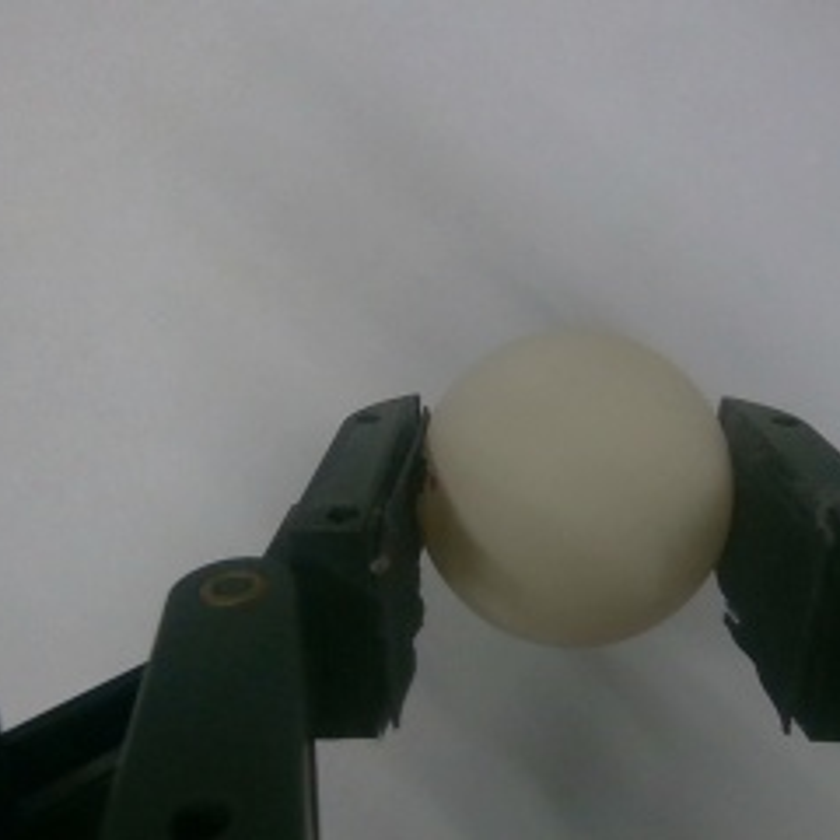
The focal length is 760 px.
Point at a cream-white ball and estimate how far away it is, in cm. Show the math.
Location: (575, 488)
Edges: (577, 330), (577, 645)
Size in the image = 645 - 330 = 315 px
Physical size ≈ 3.9 cm
Depth = focal length × physical size / size in the image = 760 × 3.9 / 315 = 9.4 cm
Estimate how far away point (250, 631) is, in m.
0.065
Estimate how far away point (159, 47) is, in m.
0.180
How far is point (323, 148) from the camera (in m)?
0.177
